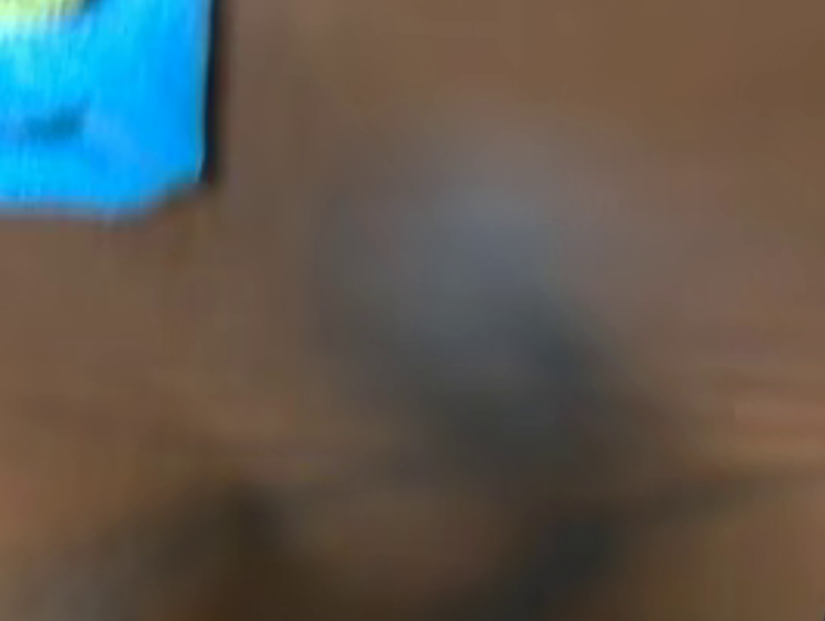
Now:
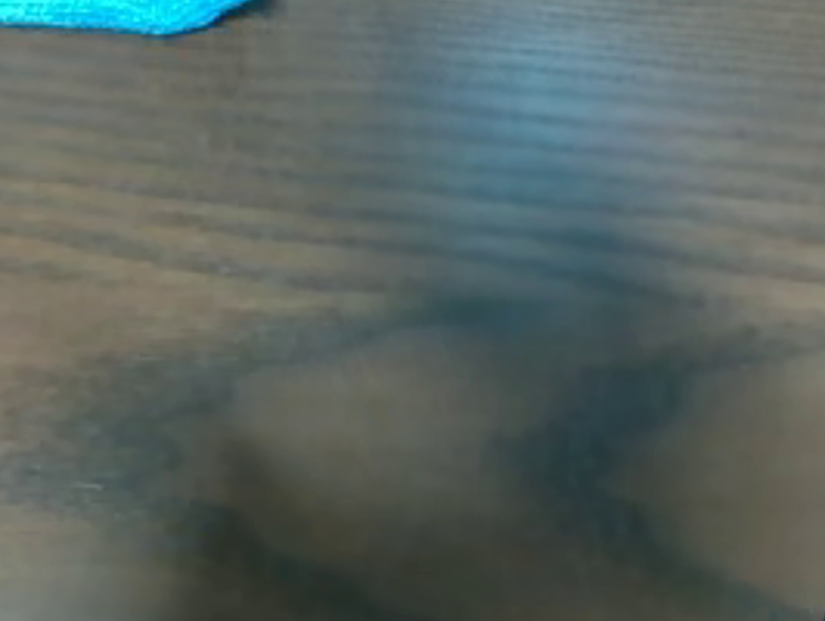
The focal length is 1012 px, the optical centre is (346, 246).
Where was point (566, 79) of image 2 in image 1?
[501, 232]
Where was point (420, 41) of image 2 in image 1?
[361, 202]
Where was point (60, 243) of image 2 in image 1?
[17, 414]
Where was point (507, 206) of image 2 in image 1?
[450, 359]
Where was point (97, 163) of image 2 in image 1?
[54, 332]
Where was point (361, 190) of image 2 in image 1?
[309, 350]
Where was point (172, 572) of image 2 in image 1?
out of view
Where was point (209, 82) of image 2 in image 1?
[161, 249]
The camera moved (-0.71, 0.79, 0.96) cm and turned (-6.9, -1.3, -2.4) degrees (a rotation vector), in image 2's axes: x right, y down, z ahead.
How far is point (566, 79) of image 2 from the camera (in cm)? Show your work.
Match in image 1: (501, 232)
Lens distortion: small
Corrected for the turn = (501, 232) rotated by (6.9, 1.3, 2.4) degrees = (529, 116)
Disparity in x = 529 - 566 = -37 px
Pixels from centre = 529 - 346 = 183 px
Depth = (focal length · move right - pixels from centre · move ahead) / disparity = (1012 · (-0.71) - 183 · 0.96) / (-37) = (-718.52 - 175.68) / (-37) = -894.2 / (-37) = 24.2 cm
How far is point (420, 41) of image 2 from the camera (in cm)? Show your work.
Match in image 1: (361, 202)
Lens distortion: small
Corrected for the turn = (361, 202) rotated by (6.9, 1.3, 2.4) degrees = (389, 80)
Disparity in y = 80 - 41 = 39 px
Pixels from centre = 80 - 246 = -166 px
Depth = (focal length · move down - pixels from centre · move ahead) / disparity = (1012 · 0.79 - (-166) · 0.96) / 39 = (799.48 - (-159.36)) / 39 = 958.84 / 39 = 24.6 cm
